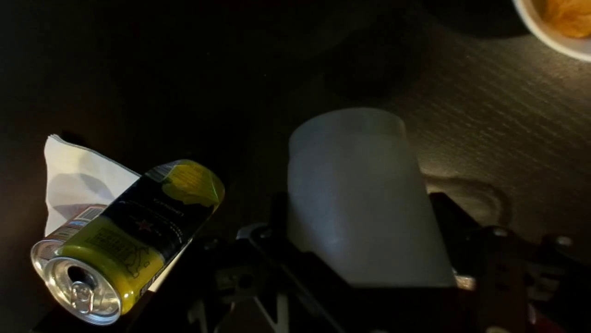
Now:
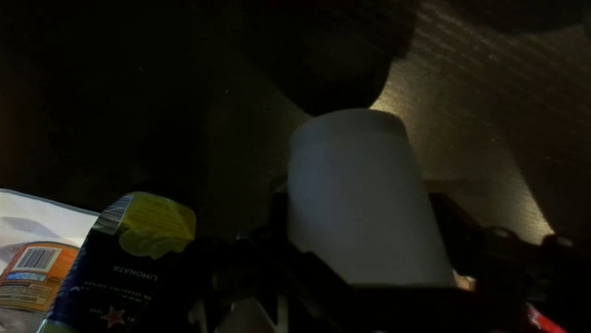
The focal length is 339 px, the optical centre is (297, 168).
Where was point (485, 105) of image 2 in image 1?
[468, 99]
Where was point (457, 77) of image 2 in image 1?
[441, 72]
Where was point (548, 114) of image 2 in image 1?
[526, 112]
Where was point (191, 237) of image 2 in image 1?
[218, 201]
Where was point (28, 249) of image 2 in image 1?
[90, 207]
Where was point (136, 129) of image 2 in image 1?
[195, 104]
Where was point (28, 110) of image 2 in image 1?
[126, 82]
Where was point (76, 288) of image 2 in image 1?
[123, 202]
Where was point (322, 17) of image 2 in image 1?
[337, 19]
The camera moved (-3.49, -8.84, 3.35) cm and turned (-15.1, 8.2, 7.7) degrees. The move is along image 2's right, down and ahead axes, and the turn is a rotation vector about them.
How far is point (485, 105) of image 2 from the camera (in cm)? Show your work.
In image 1: (468, 99)
Lens distortion: small
Corrected for the turn = (468, 99) rotated by (15.1, -8.2, -7.7) degrees = (407, -15)
Parallax in y = -15 − 105 = -120 px
Pixels from centre = -15 − 168 = -183 px
Depth = (focal length × move down − pixels from centre × move ahead) ÷ parallax = (339 × (-8.84) − (-183) × 3.35) ÷ (-120) = (-2996.76 − (-613.05)) ÷ (-120) = -2383.71 ÷ (-120) = 19.9 cm
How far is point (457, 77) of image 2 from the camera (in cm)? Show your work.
In image 1: (441, 72)
Lens distortion: small
Corrected for the turn = (441, 72) rotated by (15.1, -8.2, -7.7) degrees = (379, -45)
Parallax in y = -45 − 77 = -122 px
Pixels from centre = -45 − 168 = -213 px
Depth = (focal length × move down − pixels from centre × move ahead) ÷ parallax = (339 × (-8.84) − (-213) × 3.35) ÷ (-122) = (-2996.76 − (-713.55)) ÷ (-122) = -2283.21 ÷ (-122) = 18.7 cm
